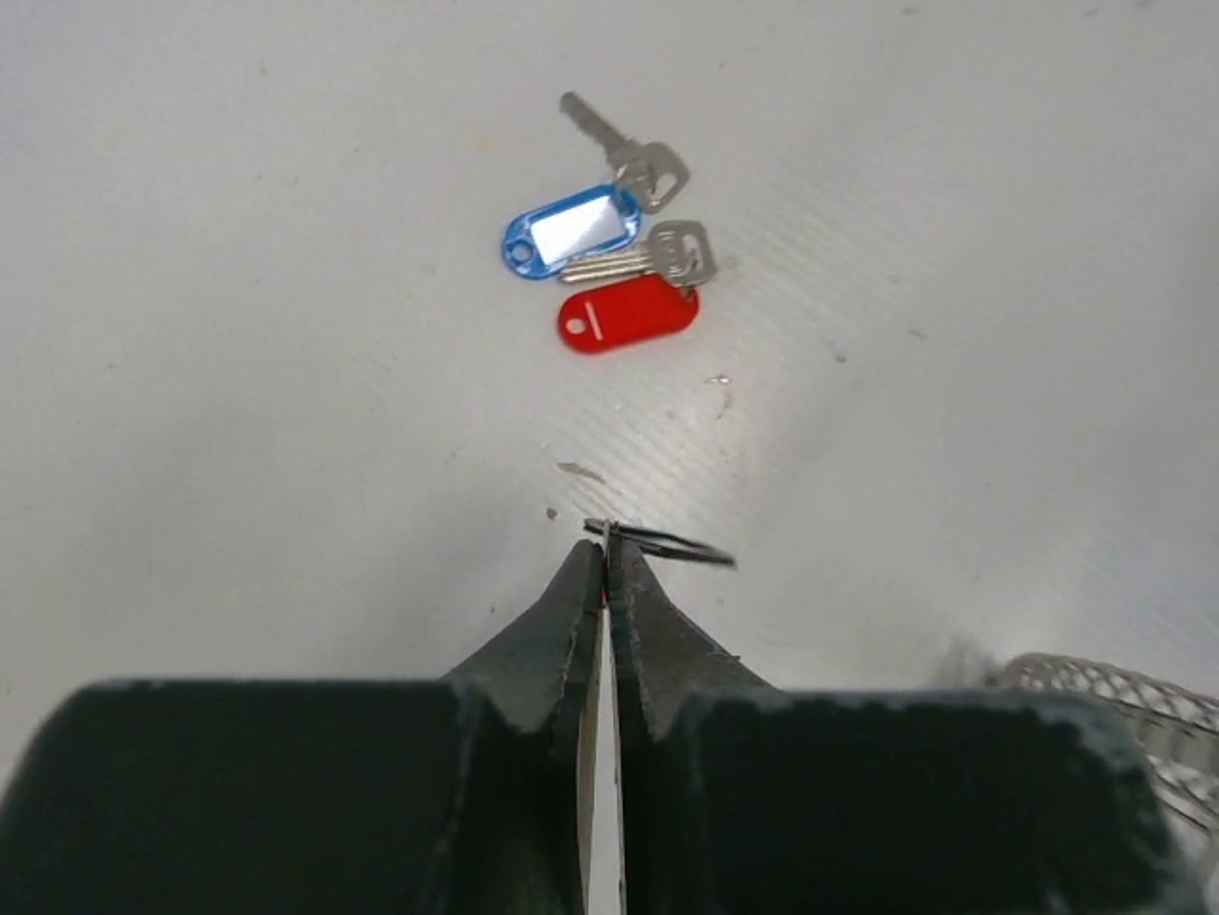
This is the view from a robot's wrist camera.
1. length the blue-tagged key at (595, 220) please
Use cm. Answer in JSON.
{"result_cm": 4.8}
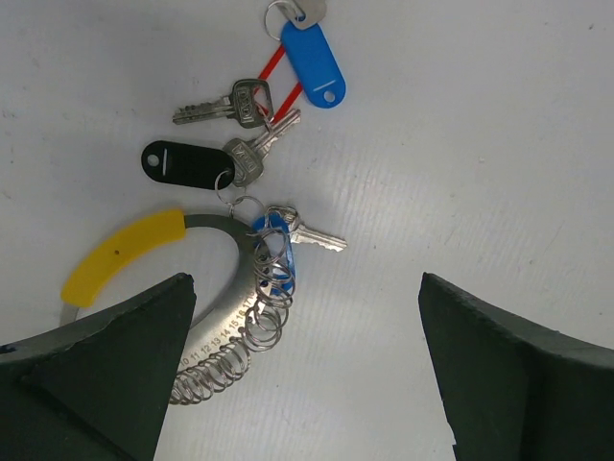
2. length the blue tag at (310, 55) please
Use cm. Answer in JSON.
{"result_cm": 4.2}
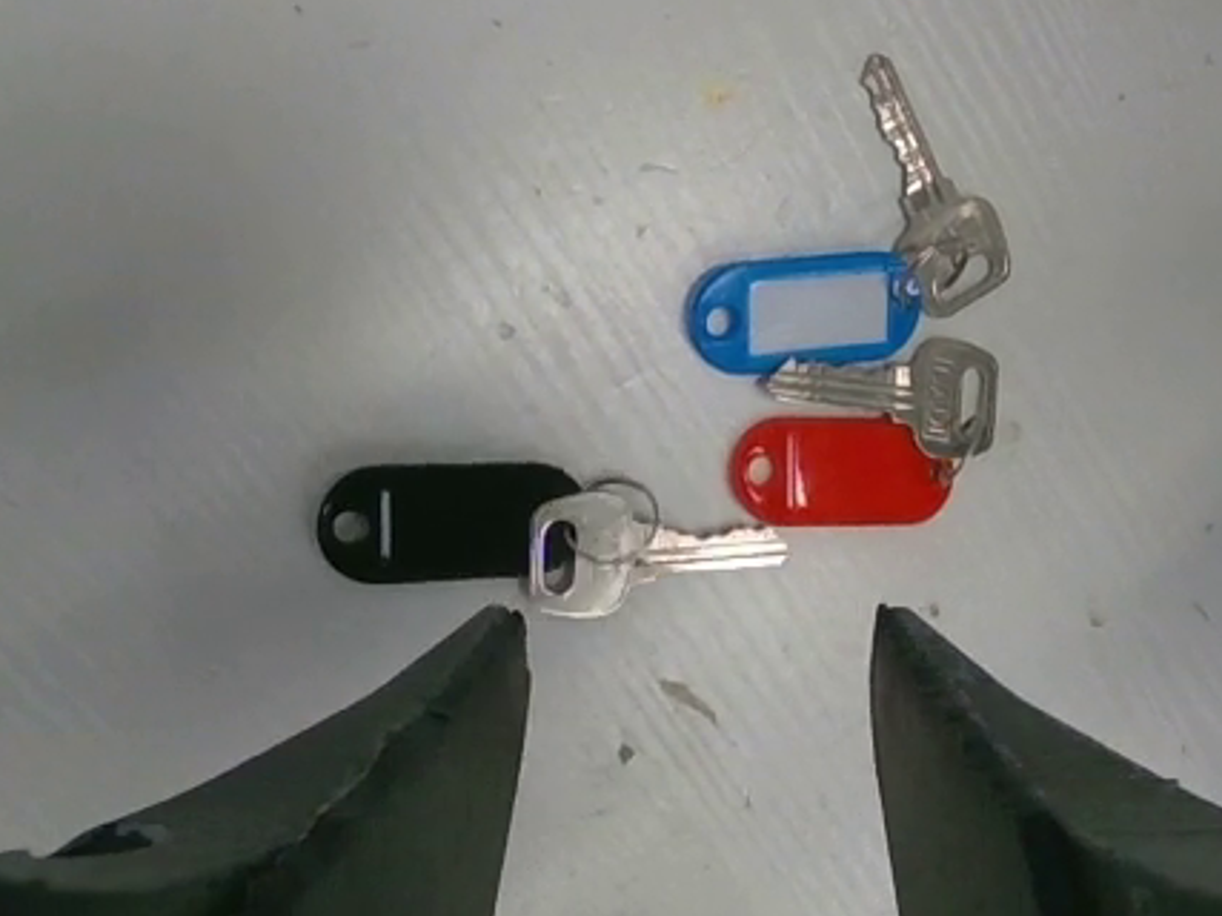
3. length the black tag at (399, 525) please
Use cm. Answer in JSON.
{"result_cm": 3.8}
